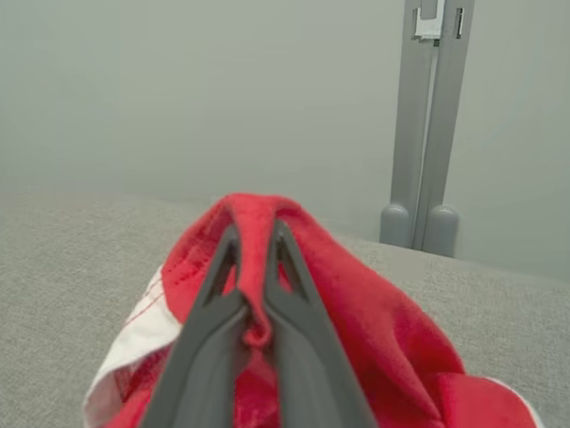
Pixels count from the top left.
1. In this picture, how far from the camera is the upright post at column 435, row 47, in cm? Round it. Digits only.
57
2. In this picture, how far from the camera is the spot at pixel column 487, row 11, in cm? Round it. Digits only.
53
3. In this picture, how far from the camera is the spot at pixel column 107, row 318, in cm? Round it. Digits only.
30
4. In this picture, how far from the camera is the spot at pixel column 185, row 62, in cm? Round it. Digits only.
70
5. In this picture, how far from the camera is the spot at pixel column 518, row 57, in cm? Round it. Digits only.
55
